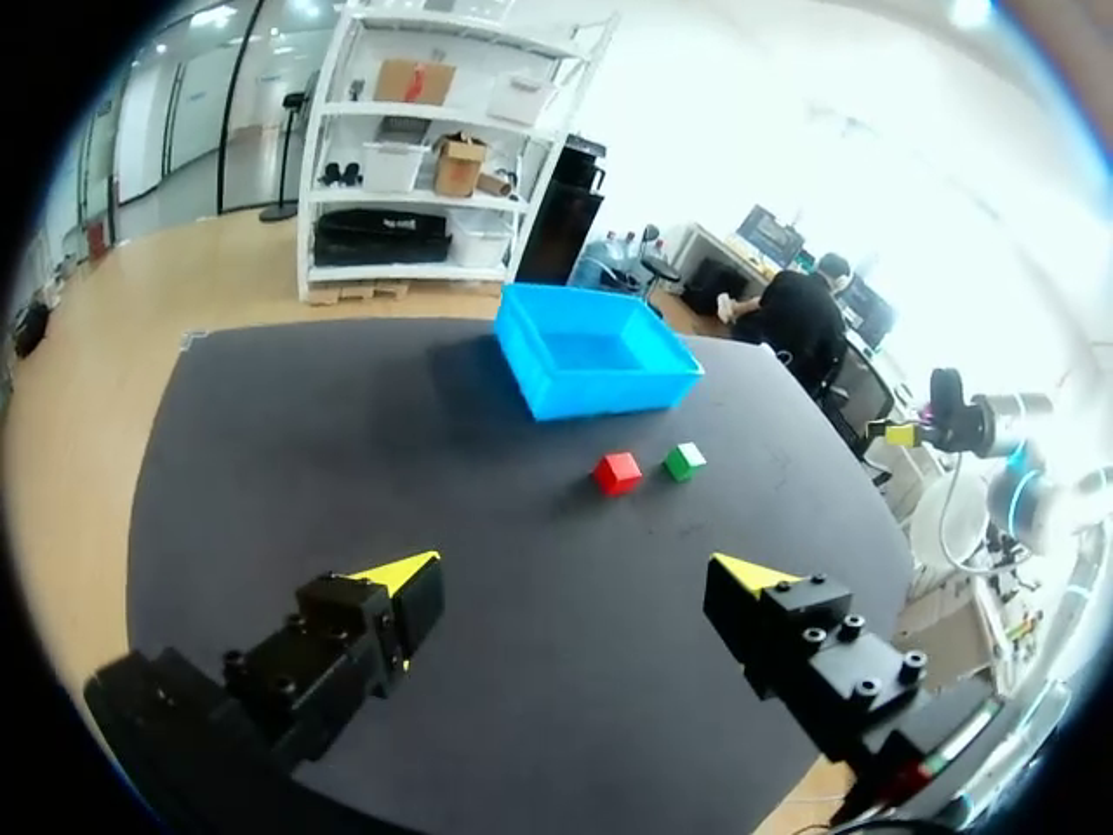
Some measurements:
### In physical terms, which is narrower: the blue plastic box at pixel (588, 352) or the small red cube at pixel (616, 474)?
The small red cube

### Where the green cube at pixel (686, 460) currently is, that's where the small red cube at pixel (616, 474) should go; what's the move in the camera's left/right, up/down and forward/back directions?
Right by 83 mm, up by 7 mm and forward by 50 mm

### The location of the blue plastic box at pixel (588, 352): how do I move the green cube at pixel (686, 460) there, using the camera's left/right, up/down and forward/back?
Left by 102 mm, up by 139 mm and forward by 112 mm

